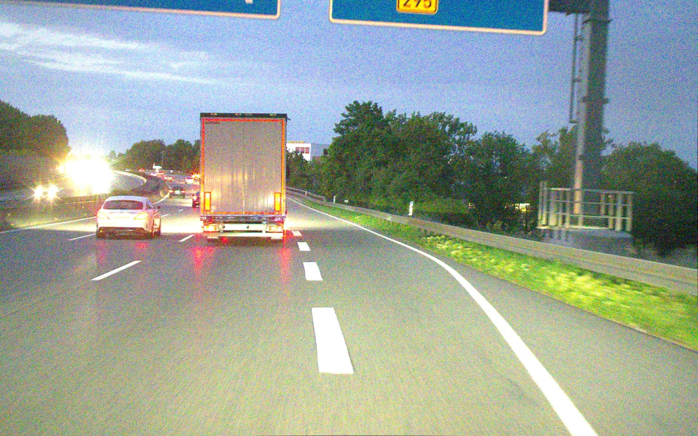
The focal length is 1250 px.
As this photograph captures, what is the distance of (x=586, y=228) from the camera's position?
3097 centimetres

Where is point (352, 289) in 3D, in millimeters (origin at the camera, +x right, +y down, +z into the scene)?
(100, 1221, 20245)

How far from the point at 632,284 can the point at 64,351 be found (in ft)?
31.6

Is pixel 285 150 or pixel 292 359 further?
pixel 285 150

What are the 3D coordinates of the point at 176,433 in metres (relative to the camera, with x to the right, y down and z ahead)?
(-1.09, 1.40, 7.97)

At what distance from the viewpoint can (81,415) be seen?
854 centimetres

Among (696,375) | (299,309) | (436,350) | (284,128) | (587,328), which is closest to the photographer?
(696,375)

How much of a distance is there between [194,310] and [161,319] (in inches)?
47.7

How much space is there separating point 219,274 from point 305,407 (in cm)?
1450

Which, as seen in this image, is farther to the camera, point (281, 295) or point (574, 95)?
point (574, 95)

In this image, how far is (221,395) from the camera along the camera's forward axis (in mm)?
9592

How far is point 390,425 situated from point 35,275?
50.0 ft

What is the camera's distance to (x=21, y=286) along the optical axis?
65.1ft

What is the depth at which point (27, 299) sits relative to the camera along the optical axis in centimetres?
1745

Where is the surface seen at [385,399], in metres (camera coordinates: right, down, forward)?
(0.30, 1.39, 9.36)

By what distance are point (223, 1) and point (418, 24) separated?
4976 millimetres

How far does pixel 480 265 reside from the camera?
27.4 metres

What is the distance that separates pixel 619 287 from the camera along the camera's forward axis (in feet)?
55.2

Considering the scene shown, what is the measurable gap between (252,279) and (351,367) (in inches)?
445

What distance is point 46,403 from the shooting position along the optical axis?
904 cm

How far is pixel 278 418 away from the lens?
28.0 feet

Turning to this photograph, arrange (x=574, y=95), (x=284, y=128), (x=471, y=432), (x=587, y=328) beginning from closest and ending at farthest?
1. (x=471, y=432)
2. (x=587, y=328)
3. (x=574, y=95)
4. (x=284, y=128)

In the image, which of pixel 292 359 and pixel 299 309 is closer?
pixel 292 359
